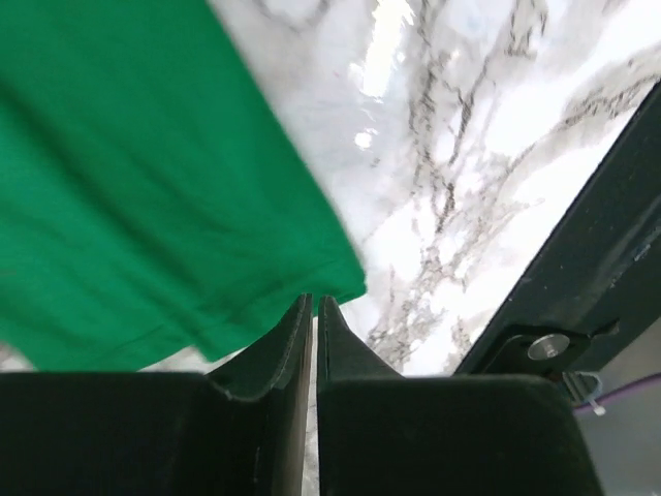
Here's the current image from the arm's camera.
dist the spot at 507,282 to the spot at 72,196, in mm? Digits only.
238
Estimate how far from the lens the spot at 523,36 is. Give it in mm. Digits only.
155
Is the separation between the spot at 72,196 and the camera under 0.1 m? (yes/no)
no
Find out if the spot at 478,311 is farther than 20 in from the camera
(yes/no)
no
